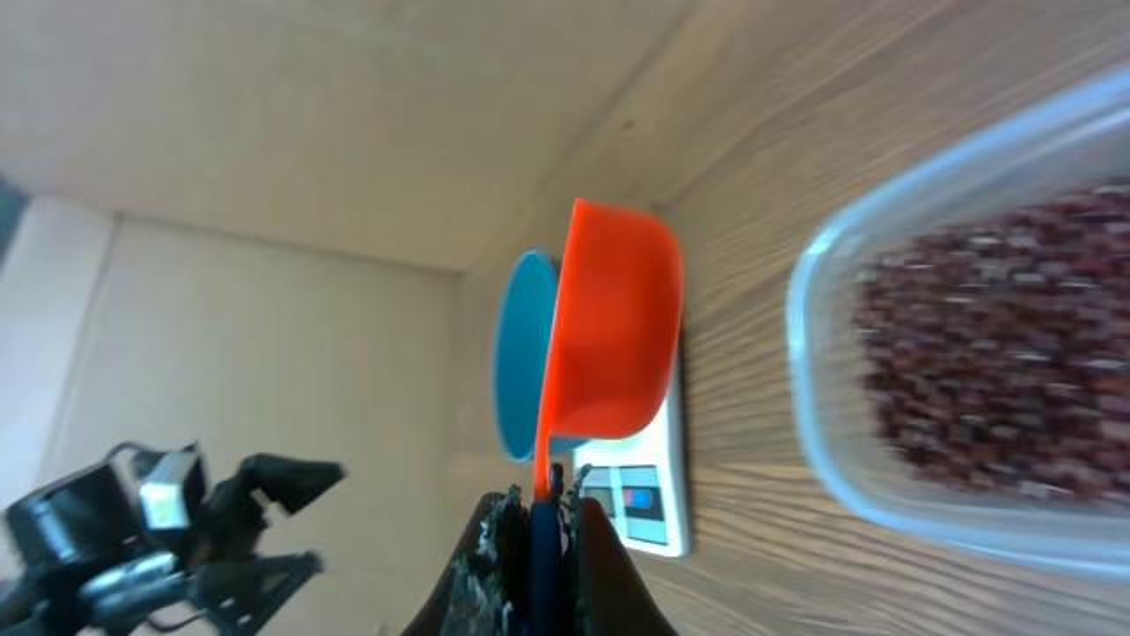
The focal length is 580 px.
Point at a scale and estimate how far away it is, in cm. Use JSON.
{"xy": [638, 476], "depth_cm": 43.0}
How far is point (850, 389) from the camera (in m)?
0.22
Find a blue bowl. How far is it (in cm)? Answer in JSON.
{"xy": [523, 334], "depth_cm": 53.3}
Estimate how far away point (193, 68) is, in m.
0.60
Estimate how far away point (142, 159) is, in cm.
79.3
